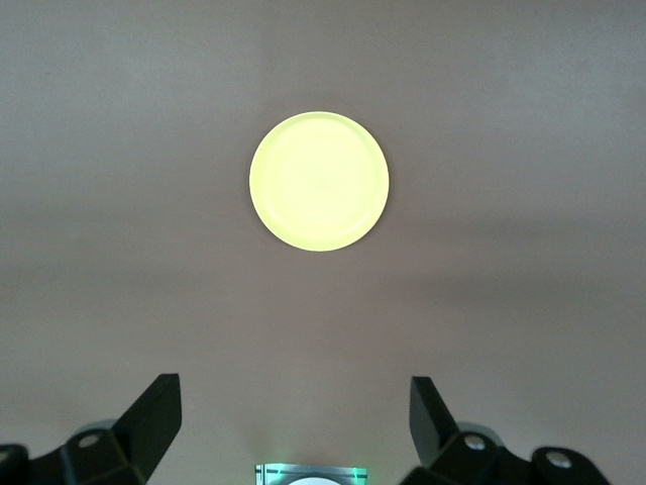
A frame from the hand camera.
Teleop here, how wide is the yellow plate so I can set the jaws? -> Roughly 0.185 metres.
Estimate depth: the yellow plate. -> Roughly 0.528 metres.
